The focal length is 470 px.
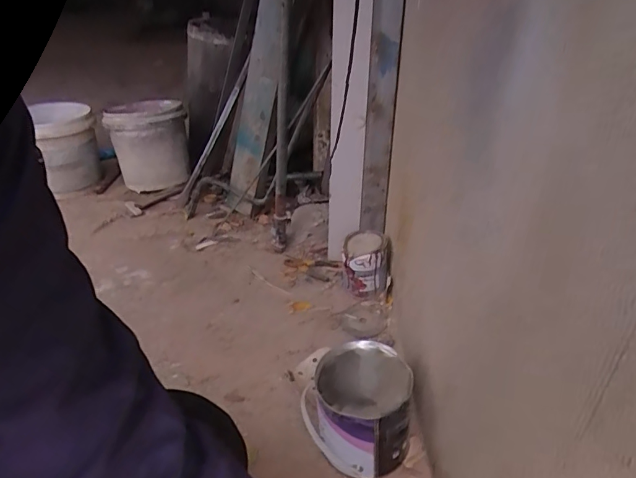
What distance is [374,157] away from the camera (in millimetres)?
1208

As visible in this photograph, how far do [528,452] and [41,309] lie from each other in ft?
1.243

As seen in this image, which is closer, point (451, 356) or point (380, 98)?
point (451, 356)

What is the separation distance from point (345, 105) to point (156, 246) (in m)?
0.671

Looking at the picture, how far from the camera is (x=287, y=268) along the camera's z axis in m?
1.248

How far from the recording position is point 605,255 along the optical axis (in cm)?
29.7

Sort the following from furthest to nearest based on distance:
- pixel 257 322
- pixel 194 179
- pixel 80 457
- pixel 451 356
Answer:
1. pixel 194 179
2. pixel 257 322
3. pixel 451 356
4. pixel 80 457

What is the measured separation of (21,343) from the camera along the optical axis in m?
0.218

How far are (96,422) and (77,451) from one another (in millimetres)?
15

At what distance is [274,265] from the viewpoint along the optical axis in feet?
4.109

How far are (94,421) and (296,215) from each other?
45.85 inches

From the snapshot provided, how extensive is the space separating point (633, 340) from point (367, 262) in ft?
2.644

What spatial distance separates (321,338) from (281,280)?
24.3 cm

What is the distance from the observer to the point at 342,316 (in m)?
1.075

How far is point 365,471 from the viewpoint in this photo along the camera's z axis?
0.726 metres

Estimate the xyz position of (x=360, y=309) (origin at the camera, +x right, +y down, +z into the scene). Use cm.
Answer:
(9.8, 16.4, 108.7)

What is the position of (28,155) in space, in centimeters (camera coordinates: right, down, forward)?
(-13.8, -4.0, 22.4)

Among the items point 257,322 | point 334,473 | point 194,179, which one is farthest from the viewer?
point 194,179

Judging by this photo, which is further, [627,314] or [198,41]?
[198,41]

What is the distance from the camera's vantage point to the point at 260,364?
0.960 metres

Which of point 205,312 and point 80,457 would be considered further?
point 205,312

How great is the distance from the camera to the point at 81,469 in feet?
0.763

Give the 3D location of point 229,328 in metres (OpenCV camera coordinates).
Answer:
(-0.198, 0.201, 1.059)
